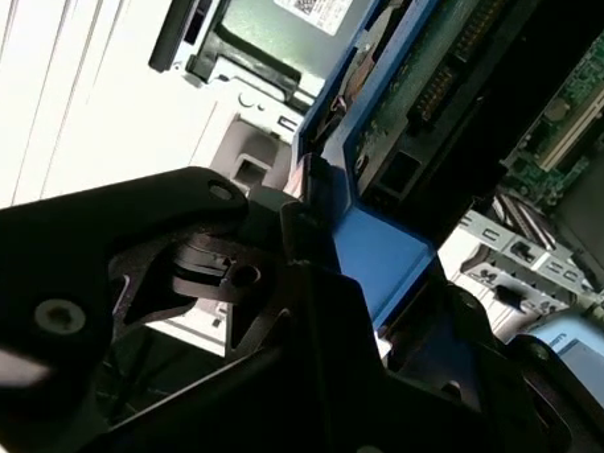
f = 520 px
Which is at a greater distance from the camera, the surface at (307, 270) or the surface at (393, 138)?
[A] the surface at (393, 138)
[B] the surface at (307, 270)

A

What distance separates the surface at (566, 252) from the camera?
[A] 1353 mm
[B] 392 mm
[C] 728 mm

B

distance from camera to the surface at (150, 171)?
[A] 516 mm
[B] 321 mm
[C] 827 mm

A

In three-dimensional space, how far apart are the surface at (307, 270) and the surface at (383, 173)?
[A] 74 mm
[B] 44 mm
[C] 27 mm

B

